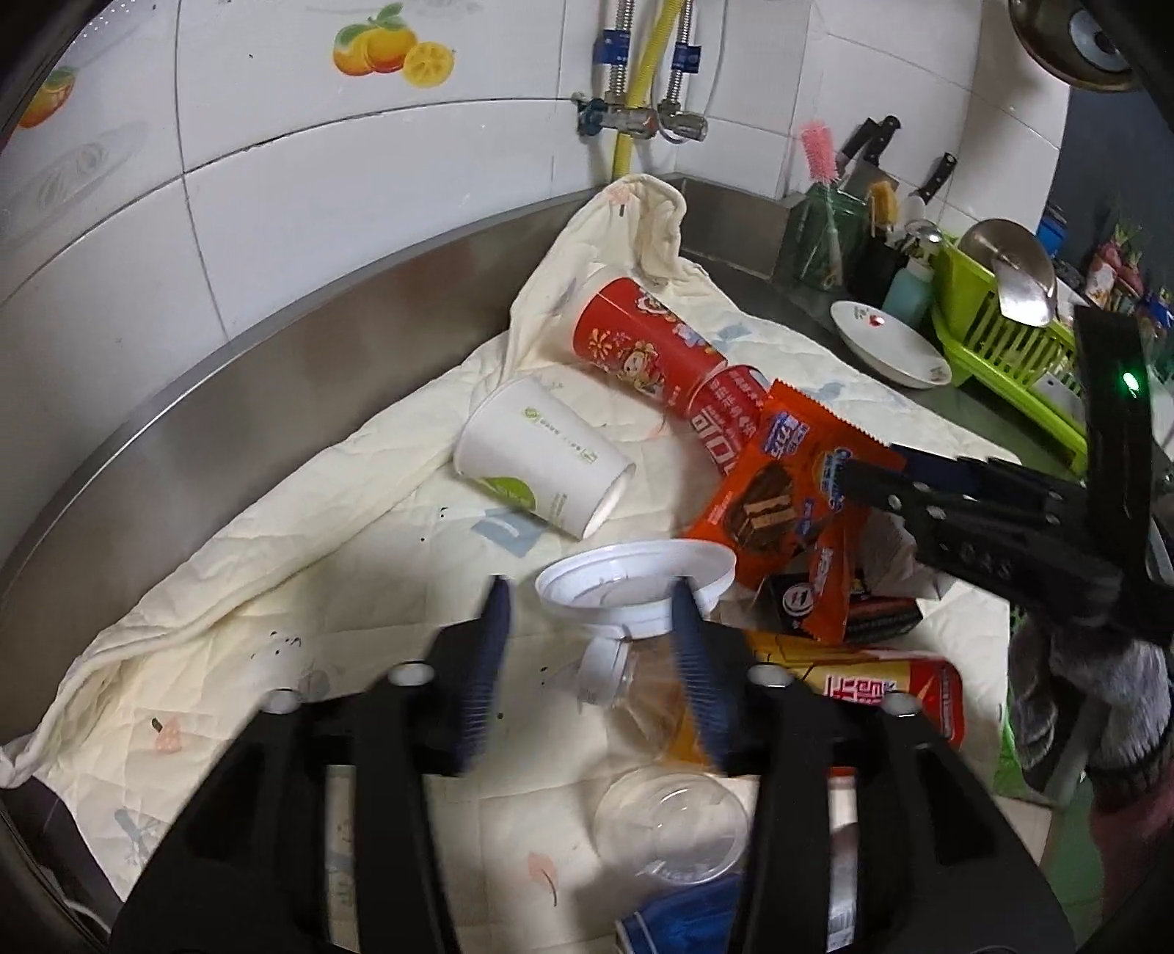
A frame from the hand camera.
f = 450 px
width (the red plastic cup near (625,332)) - 6.6 centimetres
depth at the bottle near (910,293) - 50.3 centimetres
the quilted cloth near (336,577) depth - 22.4 centimetres
the red plastic cup near (625,332) camera range - 31.5 centimetres
